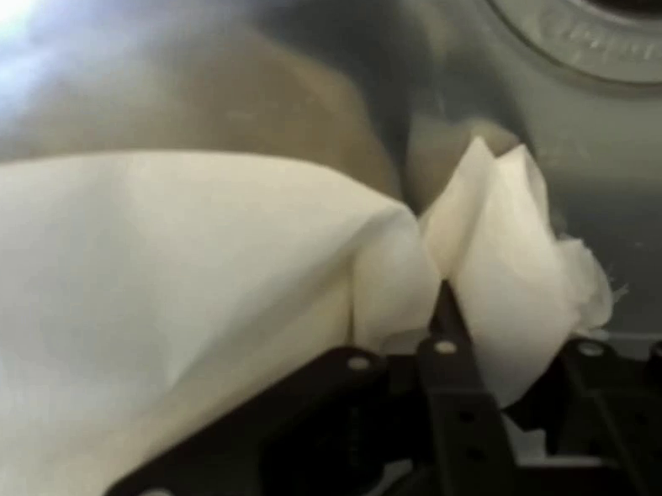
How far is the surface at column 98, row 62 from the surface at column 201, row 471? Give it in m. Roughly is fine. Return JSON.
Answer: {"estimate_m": 0.09}
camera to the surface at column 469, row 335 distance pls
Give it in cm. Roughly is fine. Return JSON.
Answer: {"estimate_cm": 14}
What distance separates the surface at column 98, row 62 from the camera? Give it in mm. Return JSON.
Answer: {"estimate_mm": 130}
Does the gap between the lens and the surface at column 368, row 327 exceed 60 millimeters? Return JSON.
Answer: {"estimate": true}
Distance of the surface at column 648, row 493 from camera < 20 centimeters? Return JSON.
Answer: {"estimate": true}
